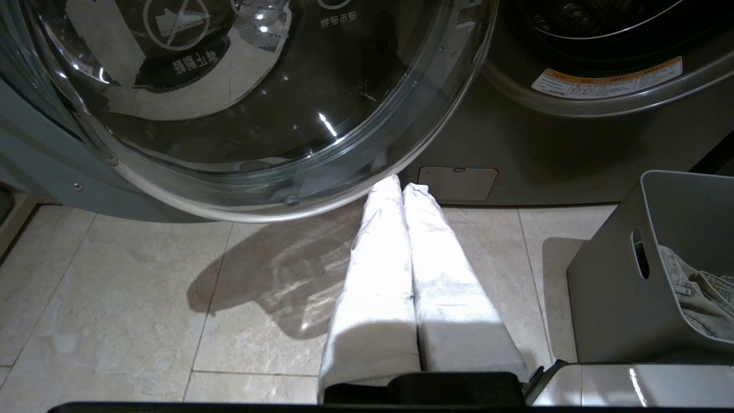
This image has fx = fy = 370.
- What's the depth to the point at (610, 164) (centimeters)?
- Depth: 77.0 centimeters.
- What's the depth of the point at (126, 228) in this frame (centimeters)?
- Roughly 88.5 centimeters.
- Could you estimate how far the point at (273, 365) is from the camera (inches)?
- 27.7 inches, roughly.
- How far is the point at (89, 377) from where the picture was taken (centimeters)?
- 69.7 centimeters or so.
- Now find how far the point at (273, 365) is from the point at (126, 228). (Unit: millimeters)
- I'd say 500 millimeters.
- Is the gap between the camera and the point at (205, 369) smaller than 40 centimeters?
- no
